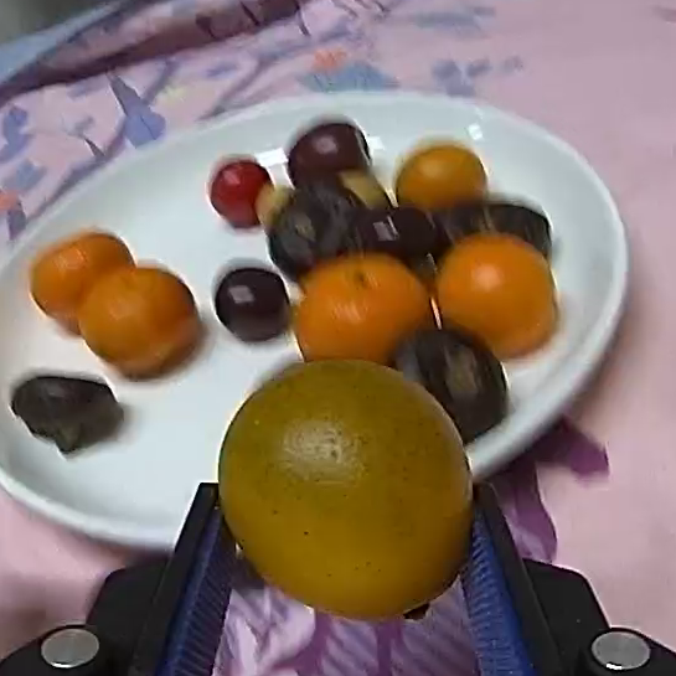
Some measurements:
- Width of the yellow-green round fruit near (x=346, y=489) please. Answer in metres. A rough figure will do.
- ~0.04 m.
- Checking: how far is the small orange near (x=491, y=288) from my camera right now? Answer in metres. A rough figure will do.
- ~0.23 m.
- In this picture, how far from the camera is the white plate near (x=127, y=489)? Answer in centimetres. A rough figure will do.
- ~24 cm.
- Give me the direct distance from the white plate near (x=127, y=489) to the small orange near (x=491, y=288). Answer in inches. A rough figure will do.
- ~5 in.
